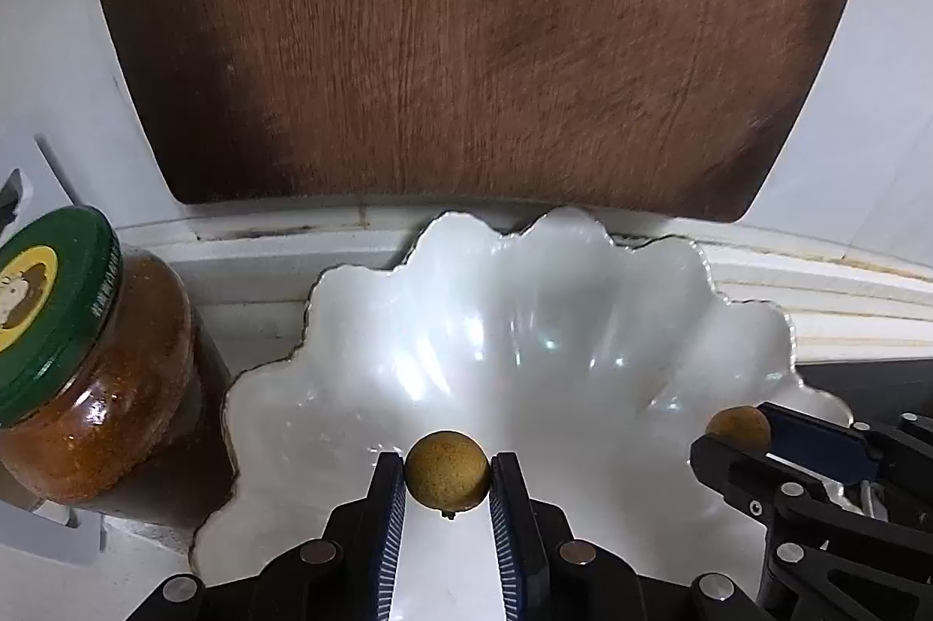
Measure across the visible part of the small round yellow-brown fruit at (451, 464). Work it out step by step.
True span ≈ 2.1 cm
Edges: (429, 508), (466, 436)
Span in pixels = √((466 - 429)² + (508 - 436)²) = 81 px
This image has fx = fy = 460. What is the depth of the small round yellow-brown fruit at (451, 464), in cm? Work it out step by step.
Depth = focal length × true span / span in pixels = 460 × 2.1 / 81 = 11.9 cm
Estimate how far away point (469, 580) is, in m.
0.187
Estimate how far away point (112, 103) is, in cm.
15.4
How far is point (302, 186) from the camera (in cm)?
17.7
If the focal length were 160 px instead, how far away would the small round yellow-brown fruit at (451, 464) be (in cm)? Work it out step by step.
Depth = focal length × true span / span in pixels = 160 × 2.1 / 81 = 4.1 cm
